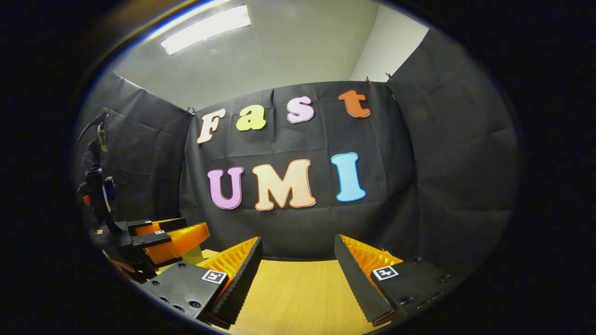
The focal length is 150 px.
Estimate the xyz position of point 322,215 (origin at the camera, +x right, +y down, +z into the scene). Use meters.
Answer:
(0.146, 0.186, 0.748)

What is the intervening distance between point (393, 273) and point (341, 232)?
28.41 inches

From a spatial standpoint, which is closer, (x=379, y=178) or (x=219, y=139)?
(x=379, y=178)

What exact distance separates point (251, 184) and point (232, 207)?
0.684 feet

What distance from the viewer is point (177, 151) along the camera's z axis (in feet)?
3.438

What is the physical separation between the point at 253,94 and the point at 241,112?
0.238 metres

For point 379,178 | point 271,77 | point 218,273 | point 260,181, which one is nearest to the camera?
point 218,273

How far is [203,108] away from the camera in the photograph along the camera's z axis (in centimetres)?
119.9

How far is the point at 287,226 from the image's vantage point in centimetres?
78.2

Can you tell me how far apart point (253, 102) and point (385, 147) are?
1.028 metres

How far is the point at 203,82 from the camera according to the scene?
1694 mm

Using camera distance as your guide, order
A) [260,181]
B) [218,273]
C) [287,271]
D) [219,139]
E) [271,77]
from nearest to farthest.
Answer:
[218,273] < [287,271] < [260,181] < [219,139] < [271,77]

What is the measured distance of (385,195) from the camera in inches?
27.17

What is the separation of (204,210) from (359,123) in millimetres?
1205

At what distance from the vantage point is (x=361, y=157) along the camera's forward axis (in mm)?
758

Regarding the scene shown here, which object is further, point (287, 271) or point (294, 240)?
point (294, 240)

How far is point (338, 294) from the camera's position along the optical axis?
344 millimetres

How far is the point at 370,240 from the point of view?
2.286ft

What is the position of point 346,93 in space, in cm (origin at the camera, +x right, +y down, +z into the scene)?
(39.0, -74.6, 90.4)

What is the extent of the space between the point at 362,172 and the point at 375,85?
2.977ft

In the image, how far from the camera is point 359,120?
0.824 metres

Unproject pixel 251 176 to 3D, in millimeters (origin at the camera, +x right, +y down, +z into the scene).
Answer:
(-248, -41, 876)

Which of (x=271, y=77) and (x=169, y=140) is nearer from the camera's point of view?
(x=169, y=140)
